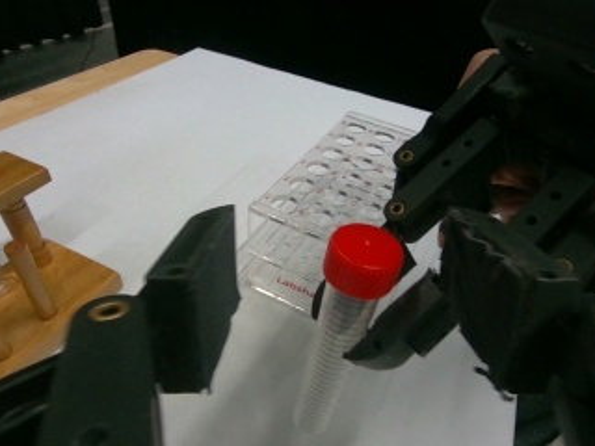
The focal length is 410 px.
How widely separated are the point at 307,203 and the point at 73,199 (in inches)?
8.34

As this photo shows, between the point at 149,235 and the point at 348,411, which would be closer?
the point at 348,411

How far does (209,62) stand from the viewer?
1.930ft

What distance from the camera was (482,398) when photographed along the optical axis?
9.28 inches

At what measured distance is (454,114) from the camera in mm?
147

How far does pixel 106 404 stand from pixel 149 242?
276 millimetres

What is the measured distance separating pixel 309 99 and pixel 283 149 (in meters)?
0.131

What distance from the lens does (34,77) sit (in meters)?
1.859

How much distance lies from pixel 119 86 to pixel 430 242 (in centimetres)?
41.6

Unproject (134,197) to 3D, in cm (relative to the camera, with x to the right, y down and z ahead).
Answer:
(-13.9, -2.2, 34.7)

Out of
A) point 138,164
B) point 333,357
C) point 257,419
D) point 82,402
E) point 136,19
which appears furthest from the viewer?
point 136,19

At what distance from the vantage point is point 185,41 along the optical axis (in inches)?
51.09

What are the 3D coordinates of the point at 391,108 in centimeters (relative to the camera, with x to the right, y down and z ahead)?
(12.3, -15.0, 52.7)

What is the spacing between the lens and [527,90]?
0.132 metres

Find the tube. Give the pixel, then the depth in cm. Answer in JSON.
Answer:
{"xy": [337, 335], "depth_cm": 12.9}

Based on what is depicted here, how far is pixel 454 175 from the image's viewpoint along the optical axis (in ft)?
0.462

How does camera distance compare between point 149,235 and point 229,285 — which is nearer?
point 229,285

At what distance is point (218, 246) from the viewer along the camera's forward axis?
8.6cm
